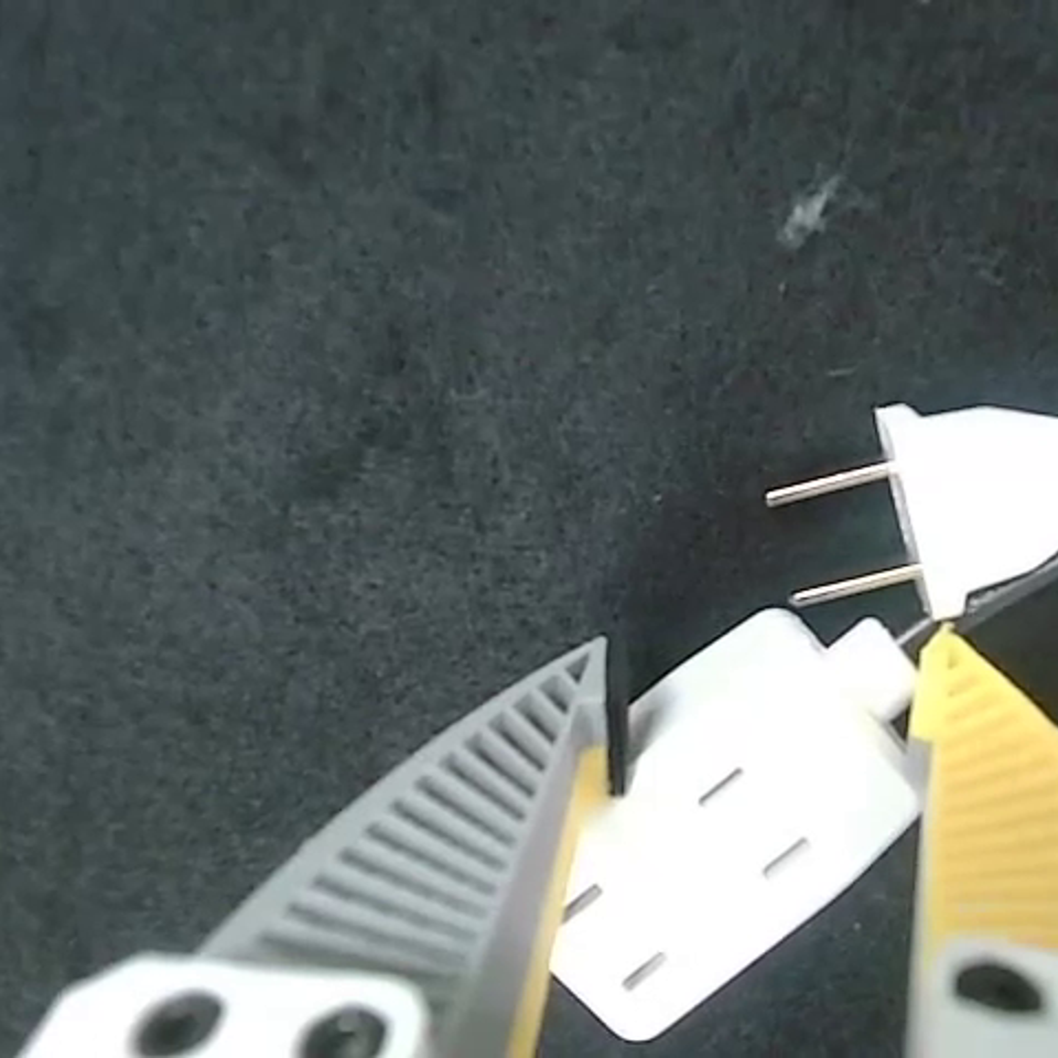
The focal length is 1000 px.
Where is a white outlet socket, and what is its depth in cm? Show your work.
Position in the image: (739, 818)
Opposite edges: (638, 700), (810, 915)
Span in pixels = √((810 - 638)² + (915 - 700)²) = 275 px
Actual span ≈ 3.2 cm
Depth = focal length × actual span / span in pixels = 1000 × 3.2 / 275 = 11.6 cm
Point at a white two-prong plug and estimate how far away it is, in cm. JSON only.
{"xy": [992, 488], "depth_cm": 11.1}
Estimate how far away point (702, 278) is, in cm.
11.9
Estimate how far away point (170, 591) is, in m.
0.13
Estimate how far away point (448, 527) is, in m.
0.13
